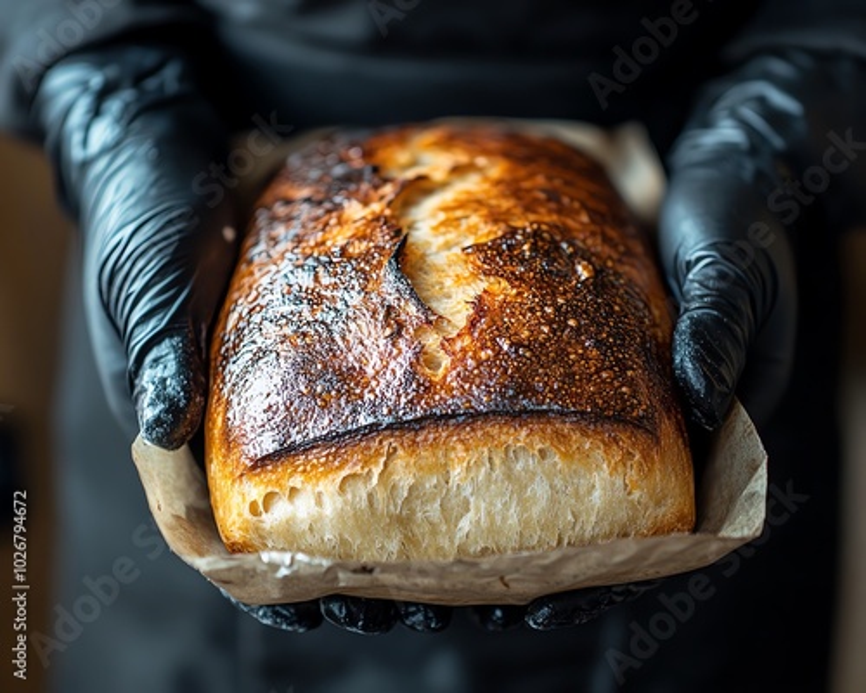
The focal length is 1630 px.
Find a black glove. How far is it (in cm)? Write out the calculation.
Position in the image: (142, 224)
Opposite edges: (118, 47), (170, 446)
Apparent size = √((170 − 118)² + (446 − 47)²) = 402 px
Physical size ≈ 14.5 cm
Distance = focal length × physical size / apparent size = 1630 × 14.5 / 402 = 58.8 cm
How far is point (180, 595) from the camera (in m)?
0.694
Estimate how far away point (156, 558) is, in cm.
70.2
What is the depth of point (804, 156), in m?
0.622
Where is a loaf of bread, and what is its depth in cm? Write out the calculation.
Position in the image: (442, 356)
Opposite edges: (213, 352), (667, 359)
Apparent size = √((667 − 213)² + (359 − 352)²) = 454 px
Physical size ≈ 14.0 cm
Distance = focal length × physical size / apparent size = 1630 × 14.0 / 454 = 50.3 cm
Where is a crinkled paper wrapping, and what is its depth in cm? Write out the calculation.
Position in the image: (480, 574)
Opposite edges: (189, 563), (750, 423)
Apparent size = √((750 − 189)² + (563 − 423)²) = 578 px
Physical size ≈ 17.4 cm
Distance = focal length × physical size / apparent size = 1630 × 17.4 / 578 = 49.1 cm
